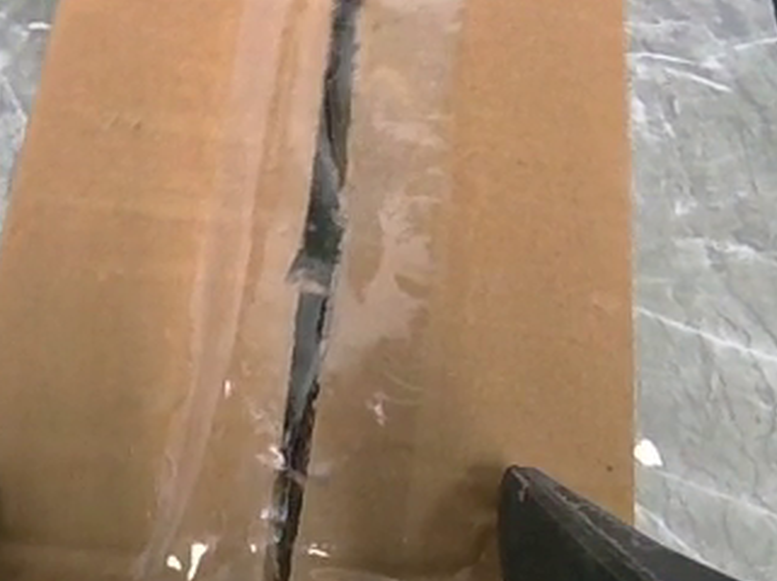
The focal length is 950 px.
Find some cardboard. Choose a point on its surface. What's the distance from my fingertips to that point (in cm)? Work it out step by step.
Where the fingertips would meet: at (232, 489), depth ≈ 14.9 cm
Cardboard: at (119, 429), depth ≈ 15.7 cm
Ahead = object depth − fingertip depth = 15.7 − 14.9 = 0.8 cm
Right of the fingertips ≈ -1.9 cm
Down from the fingertips ≈ -0.9 cm
Total distance = √(ahead² + right² + down²) = √(0.8² + (-1.9)² + (-0.9)²) = 2.2 cm
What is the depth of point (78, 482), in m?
0.154
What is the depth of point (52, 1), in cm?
36.0
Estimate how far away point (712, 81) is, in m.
0.347
